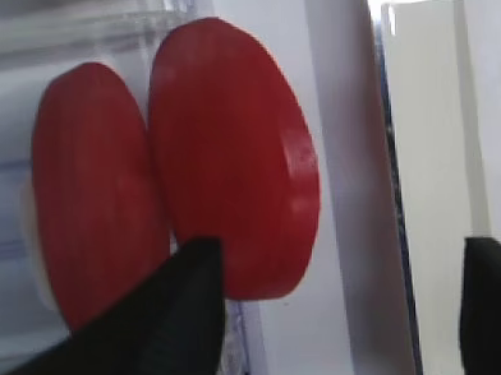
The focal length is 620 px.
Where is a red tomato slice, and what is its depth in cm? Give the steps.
Location: (230, 140)
Opposite edges: (200, 21), (270, 298)
Span in the image = sqrt((270 - 200)**2 + (298 - 21)**2) = 286 px
Actual span ~ 8.0 cm
Distance = focal length * actual span / span in the image = 620 * 8.0 / 286 = 17.3 cm
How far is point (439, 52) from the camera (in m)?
0.220
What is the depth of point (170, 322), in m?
0.088
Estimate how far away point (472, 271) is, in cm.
11.0
